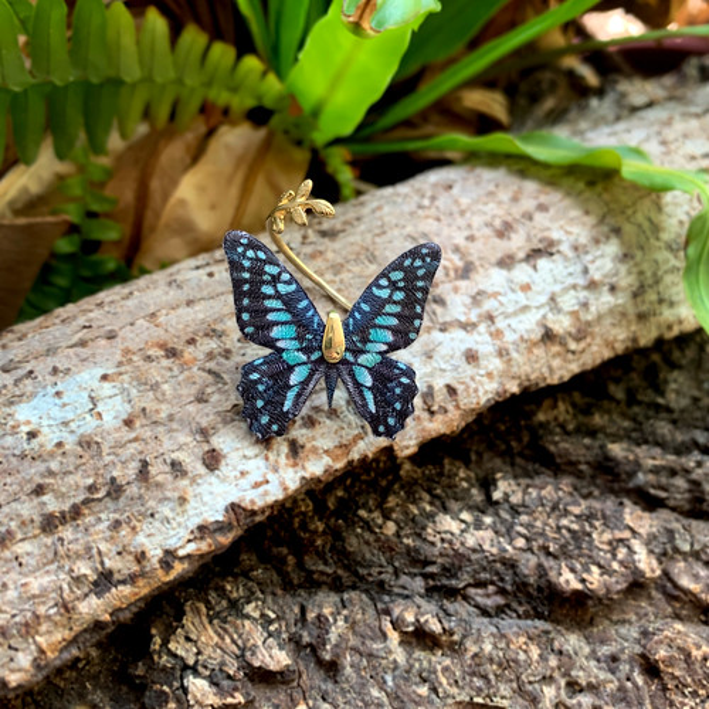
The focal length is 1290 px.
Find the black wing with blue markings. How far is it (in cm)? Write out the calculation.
Position in the image: (275, 332)
Edges: (250, 234), (282, 434)
Size in pixels = √((282 − 250)² + (434 − 234)²) = 203 px
True size ≈ 3.8 cm
Distance = focal length × true size ÷ size in pixels = 1290 × 3.8 ÷ 203 = 24.1 cm
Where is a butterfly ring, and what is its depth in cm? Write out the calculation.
Position in the image: (326, 339)
Edges: (241, 331), (411, 342)
Size in pixels = √((411 − 241)² + (342 − 331)²) = 170 px
True size ≈ 3.2 cm
Distance = focal length × true size ÷ size in pixels = 1290 × 3.2 ÷ 170 = 24.3 cm
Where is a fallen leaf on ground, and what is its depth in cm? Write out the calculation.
Position in the image: (224, 192)
Edges: (136, 264), (287, 139)
Size in pixels = √((287 − 136)² + (264 − 139)²) = 196 px
True size ≈ 5.0 cm
Distance = focal length × true size ÷ size in pixels = 1290 × 5.0 ÷ 196 = 32.9 cm
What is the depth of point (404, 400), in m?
0.24
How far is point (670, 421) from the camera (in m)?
0.30
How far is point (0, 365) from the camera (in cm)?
25.8
